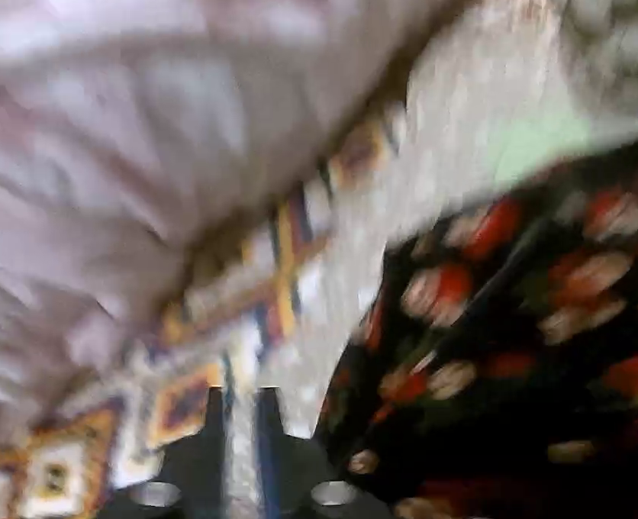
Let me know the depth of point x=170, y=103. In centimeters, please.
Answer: 28.7cm
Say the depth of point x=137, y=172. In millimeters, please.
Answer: 289mm
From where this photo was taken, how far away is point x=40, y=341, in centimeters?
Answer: 31.9cm
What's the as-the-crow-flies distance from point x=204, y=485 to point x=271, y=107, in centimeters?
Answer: 29.9cm
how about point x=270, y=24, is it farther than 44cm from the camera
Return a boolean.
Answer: false
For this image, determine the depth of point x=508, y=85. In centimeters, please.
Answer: 36.8cm
